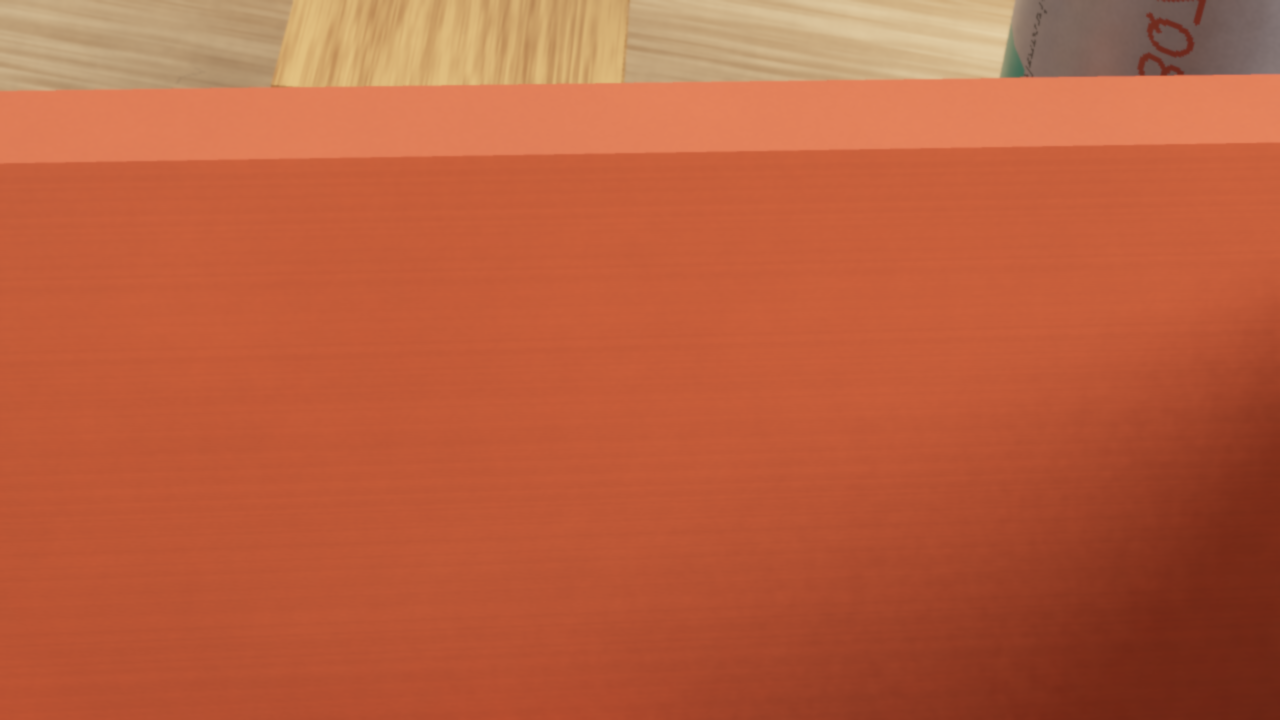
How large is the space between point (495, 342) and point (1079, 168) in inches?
2.86

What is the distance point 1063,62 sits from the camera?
0.353m

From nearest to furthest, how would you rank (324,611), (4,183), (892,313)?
(4,183), (892,313), (324,611)

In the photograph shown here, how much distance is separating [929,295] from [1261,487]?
0.063m

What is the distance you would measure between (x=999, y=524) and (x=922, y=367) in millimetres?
34

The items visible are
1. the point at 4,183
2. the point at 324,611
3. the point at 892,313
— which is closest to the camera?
the point at 4,183

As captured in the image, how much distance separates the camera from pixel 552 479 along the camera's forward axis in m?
0.297

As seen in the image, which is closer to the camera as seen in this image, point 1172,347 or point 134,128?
point 134,128

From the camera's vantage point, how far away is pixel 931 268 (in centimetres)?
27.8

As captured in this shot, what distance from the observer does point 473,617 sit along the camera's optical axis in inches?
12.39

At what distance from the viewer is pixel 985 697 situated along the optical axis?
1.111ft

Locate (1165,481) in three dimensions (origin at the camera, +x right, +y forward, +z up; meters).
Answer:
(0.071, 0.309, -0.016)

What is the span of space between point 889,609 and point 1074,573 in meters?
0.026

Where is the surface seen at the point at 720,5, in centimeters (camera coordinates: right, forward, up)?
(1.7, 49.3, 7.6)

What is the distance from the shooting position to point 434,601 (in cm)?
31.2

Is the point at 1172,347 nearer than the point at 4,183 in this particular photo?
No

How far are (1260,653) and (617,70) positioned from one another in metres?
0.138

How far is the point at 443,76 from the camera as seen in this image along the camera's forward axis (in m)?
0.376

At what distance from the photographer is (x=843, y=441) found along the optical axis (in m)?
0.298

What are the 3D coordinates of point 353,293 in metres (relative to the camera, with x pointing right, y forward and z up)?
(-0.034, 0.272, 0.008)

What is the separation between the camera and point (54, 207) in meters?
0.259

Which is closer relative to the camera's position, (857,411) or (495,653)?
(857,411)

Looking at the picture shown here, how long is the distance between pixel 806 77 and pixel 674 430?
197mm
